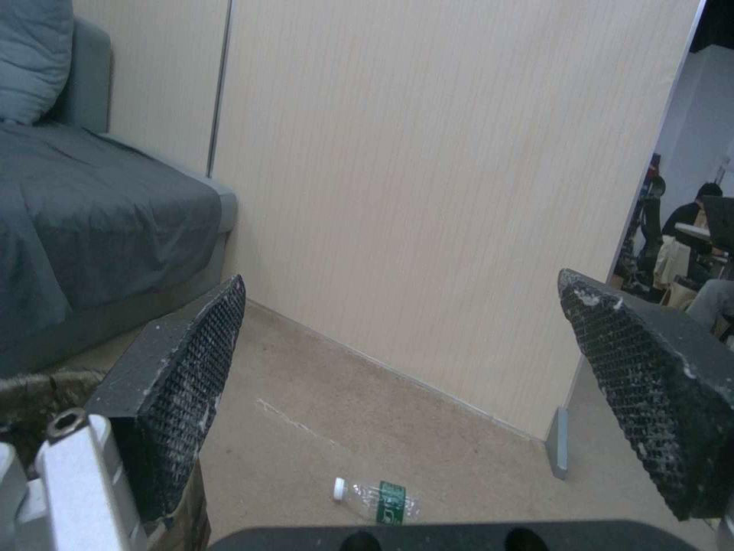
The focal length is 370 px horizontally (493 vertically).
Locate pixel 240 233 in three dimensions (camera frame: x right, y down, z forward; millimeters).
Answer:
(-472, -122, 1381)

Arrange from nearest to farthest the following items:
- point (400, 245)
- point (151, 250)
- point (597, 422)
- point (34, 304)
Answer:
point (34, 304)
point (151, 250)
point (400, 245)
point (597, 422)

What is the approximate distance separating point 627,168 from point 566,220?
180mm

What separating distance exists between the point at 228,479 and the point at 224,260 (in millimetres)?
807

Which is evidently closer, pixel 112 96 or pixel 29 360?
pixel 29 360

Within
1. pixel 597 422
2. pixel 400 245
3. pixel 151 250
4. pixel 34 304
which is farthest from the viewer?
pixel 597 422

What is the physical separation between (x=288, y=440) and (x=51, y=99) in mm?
1139

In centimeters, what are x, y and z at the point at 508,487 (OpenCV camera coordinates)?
(37.8, 42.2, 100.2)

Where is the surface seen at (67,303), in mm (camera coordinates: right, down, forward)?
(-574, 36, 709)

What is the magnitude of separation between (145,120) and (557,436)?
1656mm

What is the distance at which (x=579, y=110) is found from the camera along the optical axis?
40.42 inches

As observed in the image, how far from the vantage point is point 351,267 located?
1.295 metres

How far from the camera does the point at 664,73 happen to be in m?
0.958

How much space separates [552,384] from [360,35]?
3.346 ft

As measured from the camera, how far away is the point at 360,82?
3.841 feet

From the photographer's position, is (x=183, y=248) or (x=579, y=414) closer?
(x=183, y=248)

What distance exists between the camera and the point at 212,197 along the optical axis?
1.212m

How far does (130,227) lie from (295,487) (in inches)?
23.44

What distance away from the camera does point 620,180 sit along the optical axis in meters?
1.037

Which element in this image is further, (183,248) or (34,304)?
(183,248)

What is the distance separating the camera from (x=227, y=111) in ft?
4.282

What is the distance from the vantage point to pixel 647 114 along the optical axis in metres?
0.986

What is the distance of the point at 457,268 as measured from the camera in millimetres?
1199
